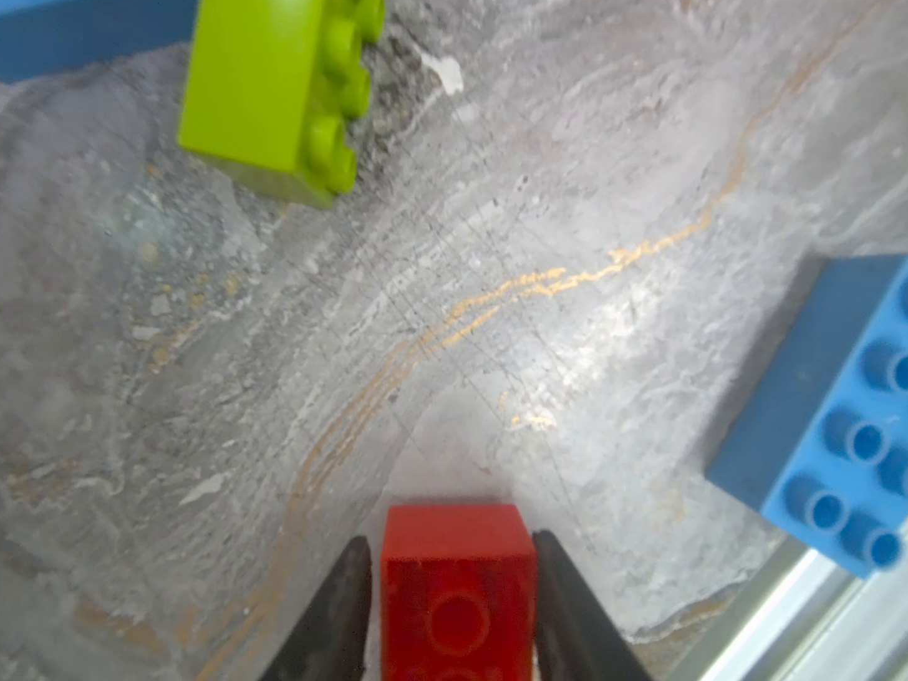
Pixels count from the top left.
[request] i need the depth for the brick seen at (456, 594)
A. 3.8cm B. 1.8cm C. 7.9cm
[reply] C
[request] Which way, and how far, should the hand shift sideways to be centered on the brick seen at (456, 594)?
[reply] 0.2cm right
